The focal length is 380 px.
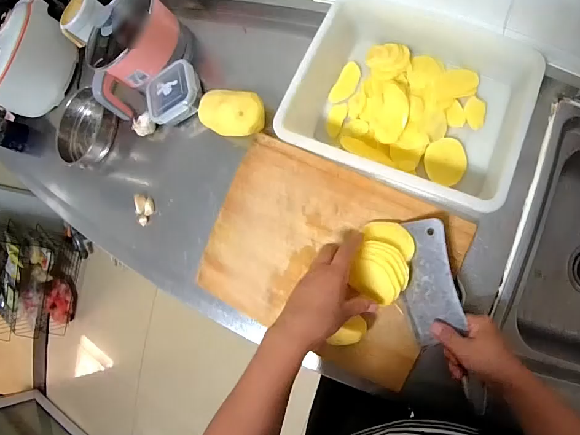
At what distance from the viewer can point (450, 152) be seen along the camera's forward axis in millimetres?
475

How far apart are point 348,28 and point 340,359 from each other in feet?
1.610

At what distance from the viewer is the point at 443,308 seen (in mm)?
438

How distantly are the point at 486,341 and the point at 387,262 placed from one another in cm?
15.9

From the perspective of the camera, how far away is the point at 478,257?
1.540 ft

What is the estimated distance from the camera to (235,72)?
70.6 cm

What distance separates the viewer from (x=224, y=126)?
0.549m

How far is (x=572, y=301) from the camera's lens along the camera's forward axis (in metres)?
0.580

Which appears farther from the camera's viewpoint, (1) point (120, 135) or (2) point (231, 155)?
(1) point (120, 135)

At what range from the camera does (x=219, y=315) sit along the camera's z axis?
591 mm

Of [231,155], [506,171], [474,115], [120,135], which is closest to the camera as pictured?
[506,171]

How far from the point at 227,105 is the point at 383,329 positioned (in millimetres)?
395

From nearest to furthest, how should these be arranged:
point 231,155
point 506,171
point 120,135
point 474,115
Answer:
point 506,171, point 474,115, point 231,155, point 120,135

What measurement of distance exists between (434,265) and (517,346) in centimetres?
19.8

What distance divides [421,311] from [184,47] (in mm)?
618

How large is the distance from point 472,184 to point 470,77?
0.544 ft

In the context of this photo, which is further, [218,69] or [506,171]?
[218,69]

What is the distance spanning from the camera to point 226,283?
1.882ft

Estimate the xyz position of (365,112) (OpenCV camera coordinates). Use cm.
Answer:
(10.5, -15.3, 52.8)

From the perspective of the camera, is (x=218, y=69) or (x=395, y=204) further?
(x=218, y=69)

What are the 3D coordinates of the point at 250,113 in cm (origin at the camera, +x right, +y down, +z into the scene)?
(-6.2, -15.1, 54.6)

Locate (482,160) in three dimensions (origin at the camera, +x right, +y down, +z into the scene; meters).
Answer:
(0.265, -0.080, 0.476)

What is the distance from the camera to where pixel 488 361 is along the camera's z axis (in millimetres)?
366
